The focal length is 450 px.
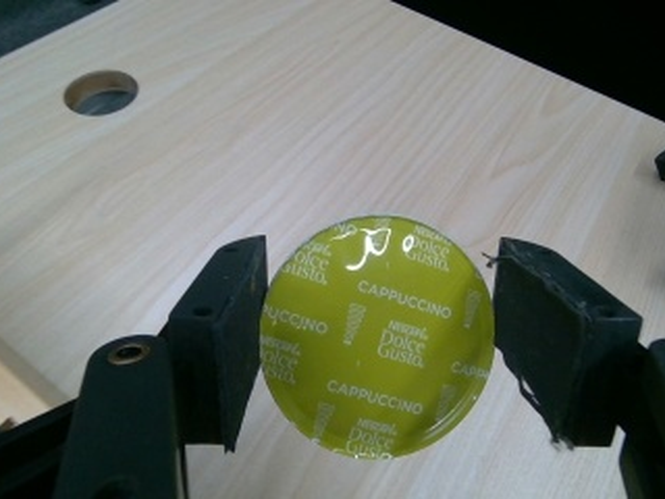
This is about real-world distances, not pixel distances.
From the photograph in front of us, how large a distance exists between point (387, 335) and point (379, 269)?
0.041ft

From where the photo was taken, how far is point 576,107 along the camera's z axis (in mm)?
351

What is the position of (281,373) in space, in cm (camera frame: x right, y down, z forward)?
(-0.9, 2.3, 8.4)

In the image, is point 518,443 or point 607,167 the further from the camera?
point 607,167

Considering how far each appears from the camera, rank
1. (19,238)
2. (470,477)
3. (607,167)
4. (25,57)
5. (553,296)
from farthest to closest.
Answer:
(25,57) → (607,167) → (19,238) → (470,477) → (553,296)

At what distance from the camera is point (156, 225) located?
0.865 ft

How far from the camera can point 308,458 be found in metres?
0.20

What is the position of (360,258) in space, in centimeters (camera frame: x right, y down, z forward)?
(0.5, 0.2, 8.6)

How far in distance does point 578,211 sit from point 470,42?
0.19 meters

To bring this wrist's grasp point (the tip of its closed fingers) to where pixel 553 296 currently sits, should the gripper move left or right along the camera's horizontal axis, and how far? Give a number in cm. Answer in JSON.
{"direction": "right", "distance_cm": 2.5}

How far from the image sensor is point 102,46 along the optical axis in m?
0.35

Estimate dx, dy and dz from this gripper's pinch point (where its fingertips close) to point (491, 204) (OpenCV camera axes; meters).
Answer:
(0.090, -0.036, 0.175)

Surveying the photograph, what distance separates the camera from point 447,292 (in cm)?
8.7

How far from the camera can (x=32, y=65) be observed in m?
0.34

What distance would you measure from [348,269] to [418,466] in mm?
152

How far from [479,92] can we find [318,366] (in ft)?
1.07

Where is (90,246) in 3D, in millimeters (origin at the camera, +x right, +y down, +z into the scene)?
(-135, -2, 254)

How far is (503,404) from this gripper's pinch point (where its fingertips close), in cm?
14.3

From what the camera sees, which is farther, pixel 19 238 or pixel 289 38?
pixel 289 38

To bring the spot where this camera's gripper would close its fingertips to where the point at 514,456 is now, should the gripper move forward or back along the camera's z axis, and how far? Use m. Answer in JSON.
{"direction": "forward", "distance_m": 0.091}

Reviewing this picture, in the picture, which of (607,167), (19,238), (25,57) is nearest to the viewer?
(19,238)

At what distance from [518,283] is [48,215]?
26.9 cm

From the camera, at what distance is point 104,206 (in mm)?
269

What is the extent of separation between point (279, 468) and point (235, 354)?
0.474 feet

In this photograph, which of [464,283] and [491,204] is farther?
[491,204]

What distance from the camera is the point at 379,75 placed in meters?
0.35

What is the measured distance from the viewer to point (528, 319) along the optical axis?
0.08 metres
